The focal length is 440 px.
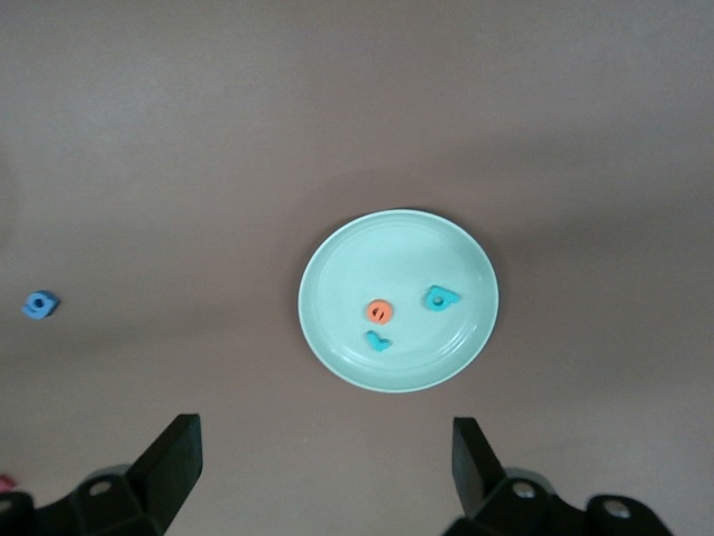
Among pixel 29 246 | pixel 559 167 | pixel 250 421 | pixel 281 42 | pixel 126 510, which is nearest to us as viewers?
pixel 126 510

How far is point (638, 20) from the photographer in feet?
1.20

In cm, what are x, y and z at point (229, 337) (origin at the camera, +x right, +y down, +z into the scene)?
(-13.9, 7.6, 47.4)

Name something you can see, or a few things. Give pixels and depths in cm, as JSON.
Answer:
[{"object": "green plate", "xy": [333, 284], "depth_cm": 44.4}]

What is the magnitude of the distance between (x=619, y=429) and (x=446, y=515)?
23.9 centimetres

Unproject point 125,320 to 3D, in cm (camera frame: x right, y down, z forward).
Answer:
(-25.1, 5.7, 47.0)

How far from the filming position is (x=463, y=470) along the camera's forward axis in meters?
0.13

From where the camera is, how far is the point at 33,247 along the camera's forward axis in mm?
444

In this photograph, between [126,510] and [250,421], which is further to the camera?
[250,421]

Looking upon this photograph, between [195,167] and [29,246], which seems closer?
[195,167]

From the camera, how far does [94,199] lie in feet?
1.40

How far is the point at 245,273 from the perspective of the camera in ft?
1.47

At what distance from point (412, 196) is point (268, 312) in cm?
19.3

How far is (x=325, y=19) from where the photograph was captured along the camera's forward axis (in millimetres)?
371

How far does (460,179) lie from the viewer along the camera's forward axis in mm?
413

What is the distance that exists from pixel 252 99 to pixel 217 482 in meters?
0.46

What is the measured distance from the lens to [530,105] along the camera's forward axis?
0.39 meters

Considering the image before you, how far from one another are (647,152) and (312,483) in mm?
521
